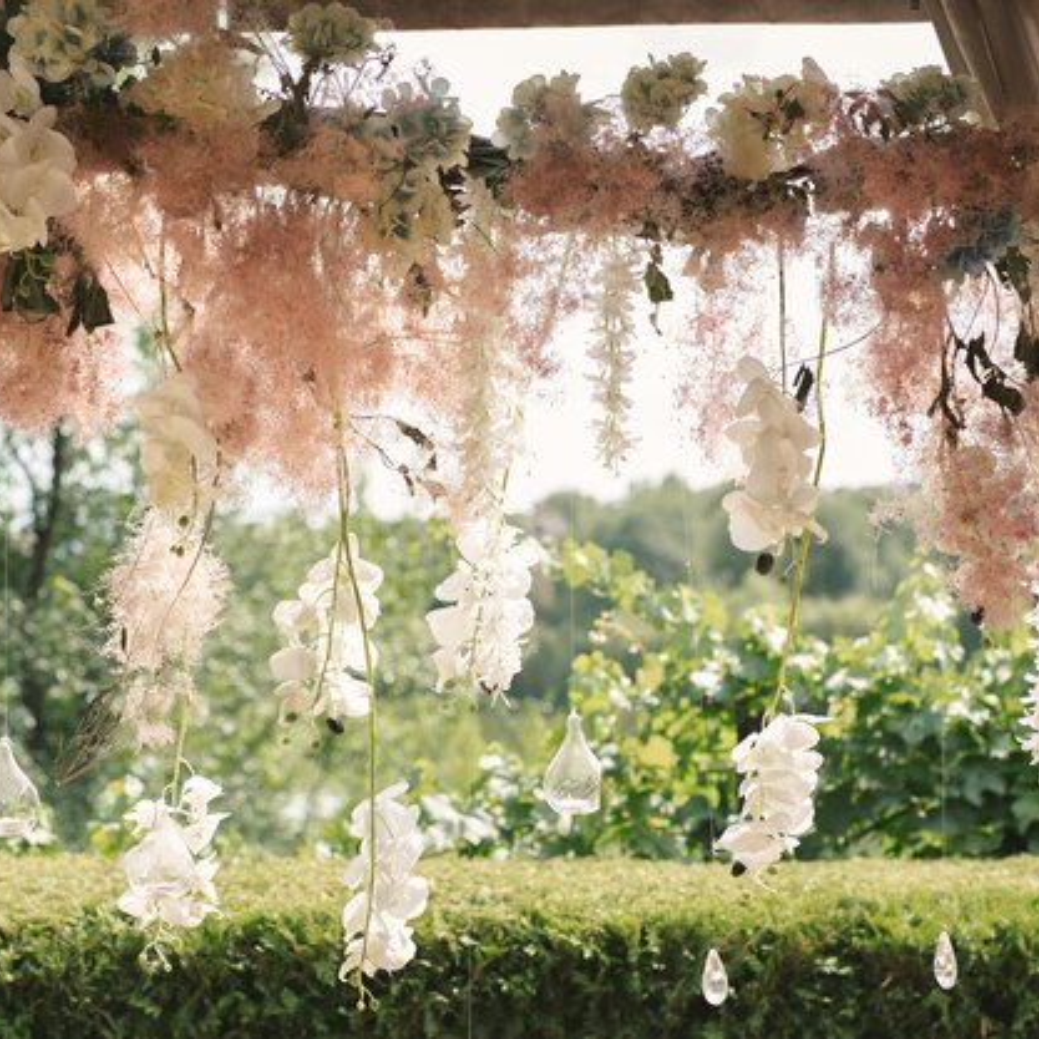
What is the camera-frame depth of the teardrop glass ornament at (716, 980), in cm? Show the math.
Opposite edges: (708, 950), (723, 1005)
Actual span parallel to the image plane ≈ 7.7 cm
Span in the image = √((723 − 708)² + (1005 − 950)²) = 57 px
Focal length ≈ 2090 px
Depth = focal length × actual span ÷ span in the image = 2090 × 7.7 ÷ 57 = 282.3 cm
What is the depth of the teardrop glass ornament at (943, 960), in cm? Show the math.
Opposite edges: (945, 931), (945, 991)
Actual span parallel to the image plane ≈ 8.1 cm
Span in the image = 991 − 931 = 60 px
Depth = focal length × actual span ÷ span in the image = 2090 × 8.1 ÷ 60 = 282.1 cm
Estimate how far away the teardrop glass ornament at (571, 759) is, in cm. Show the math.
Opposite edges: (582, 719), (547, 804)
Actual span parallel to the image plane ≈ 11.5 cm
Span in the image = √((582 − 547)² + (804 − 719)²) = 92 px
Depth = focal length × actual span ÷ span in the image = 2090 × 11.5 ÷ 92 = 261.2 cm
